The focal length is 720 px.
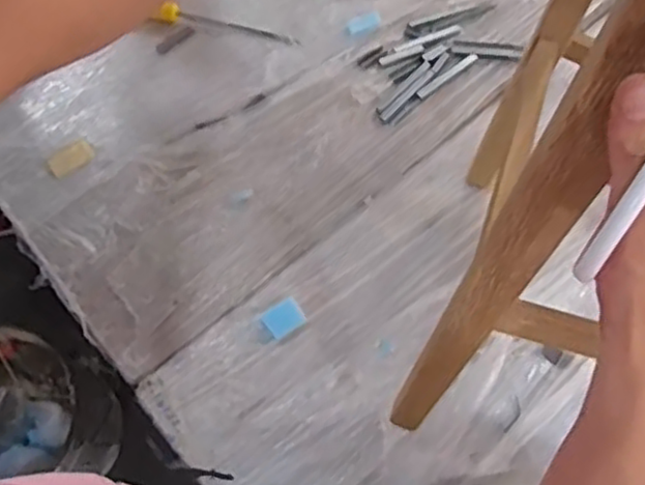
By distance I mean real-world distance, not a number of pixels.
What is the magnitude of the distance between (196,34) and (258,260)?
0.350 m

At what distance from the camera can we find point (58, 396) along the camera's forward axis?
1.259m

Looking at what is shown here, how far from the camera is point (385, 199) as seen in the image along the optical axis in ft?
3.091

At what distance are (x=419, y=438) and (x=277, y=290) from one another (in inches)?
9.74

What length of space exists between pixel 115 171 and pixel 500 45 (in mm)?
564

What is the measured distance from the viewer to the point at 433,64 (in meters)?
1.001

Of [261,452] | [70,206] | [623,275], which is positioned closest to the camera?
[623,275]

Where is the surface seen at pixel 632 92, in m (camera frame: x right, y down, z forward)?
(0.125, -0.060, 0.289)

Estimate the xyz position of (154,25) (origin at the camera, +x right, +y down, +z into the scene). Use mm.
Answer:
(-236, -306, 1012)

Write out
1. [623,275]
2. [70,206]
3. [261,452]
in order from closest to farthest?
[623,275]
[261,452]
[70,206]

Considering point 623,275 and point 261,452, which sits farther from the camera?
point 261,452

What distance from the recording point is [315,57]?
99.3 cm

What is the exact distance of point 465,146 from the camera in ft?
3.183

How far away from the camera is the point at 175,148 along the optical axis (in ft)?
3.127

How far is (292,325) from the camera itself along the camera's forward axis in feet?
2.869

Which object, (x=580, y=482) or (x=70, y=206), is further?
(x=70, y=206)

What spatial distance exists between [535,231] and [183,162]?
0.595 meters

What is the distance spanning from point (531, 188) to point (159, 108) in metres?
0.671

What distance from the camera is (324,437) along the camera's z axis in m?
0.841

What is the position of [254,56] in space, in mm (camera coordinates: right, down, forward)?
(-95, -259, 1000)

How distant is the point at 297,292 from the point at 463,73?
38.8 cm

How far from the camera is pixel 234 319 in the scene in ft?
2.909

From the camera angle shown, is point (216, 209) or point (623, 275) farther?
point (216, 209)
